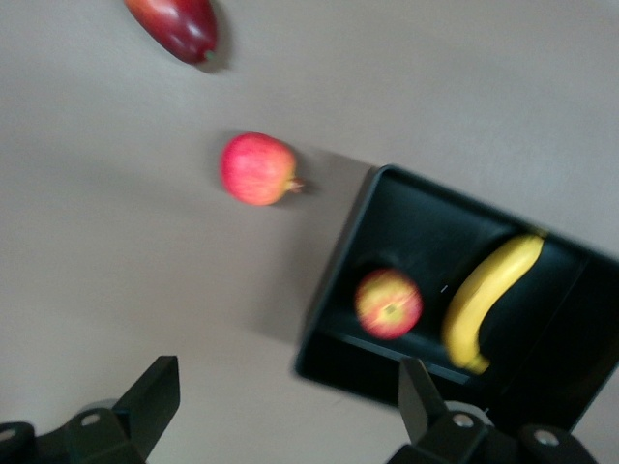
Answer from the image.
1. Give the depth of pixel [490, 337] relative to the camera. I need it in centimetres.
49.3 centimetres
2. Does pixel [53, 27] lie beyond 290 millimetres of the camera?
yes
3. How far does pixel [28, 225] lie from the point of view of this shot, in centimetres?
45.4 centimetres
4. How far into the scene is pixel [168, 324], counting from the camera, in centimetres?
49.1 centimetres
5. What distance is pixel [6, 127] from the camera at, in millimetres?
422 millimetres
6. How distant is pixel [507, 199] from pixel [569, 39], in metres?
0.177 metres
